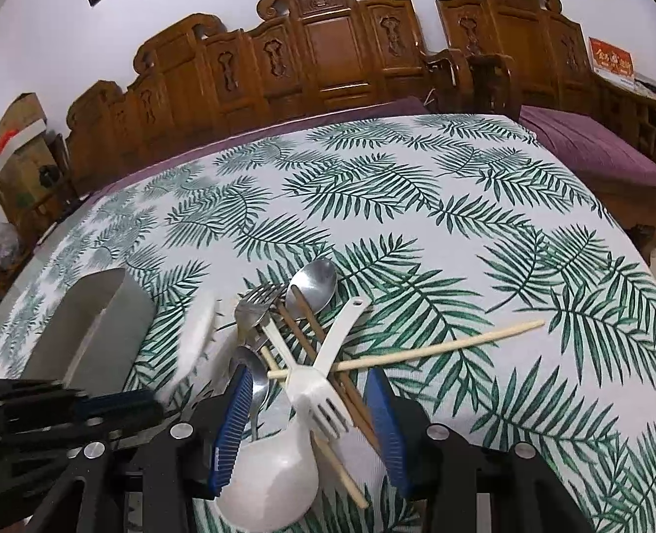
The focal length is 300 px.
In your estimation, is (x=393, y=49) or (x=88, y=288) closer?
(x=88, y=288)

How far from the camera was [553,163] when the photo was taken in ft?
1.093

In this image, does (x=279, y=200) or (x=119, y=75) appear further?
(x=119, y=75)

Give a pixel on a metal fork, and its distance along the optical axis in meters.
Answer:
(252,304), 0.229 meters

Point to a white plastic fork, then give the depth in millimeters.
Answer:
[315,385], 160 millimeters

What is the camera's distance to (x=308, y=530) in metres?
0.115

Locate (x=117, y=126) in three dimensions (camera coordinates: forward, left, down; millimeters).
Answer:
(1270, 1147, -829)

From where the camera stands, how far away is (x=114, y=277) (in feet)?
0.857

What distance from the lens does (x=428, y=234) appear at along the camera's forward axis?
270 mm

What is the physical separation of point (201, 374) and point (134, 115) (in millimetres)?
1648

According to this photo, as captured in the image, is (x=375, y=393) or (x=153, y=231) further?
(x=153, y=231)

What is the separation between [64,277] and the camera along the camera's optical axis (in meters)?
0.420

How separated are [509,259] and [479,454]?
20.2cm

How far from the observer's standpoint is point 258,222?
0.352 m

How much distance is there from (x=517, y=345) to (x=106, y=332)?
31.6 cm

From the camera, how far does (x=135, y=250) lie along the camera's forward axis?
1.290ft

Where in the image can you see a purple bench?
(592, 149)

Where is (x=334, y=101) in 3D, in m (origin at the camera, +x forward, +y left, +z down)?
(1.106, -0.034, -0.673)

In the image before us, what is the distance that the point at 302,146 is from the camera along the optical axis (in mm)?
529

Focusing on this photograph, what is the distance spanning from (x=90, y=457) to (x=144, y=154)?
1.718m
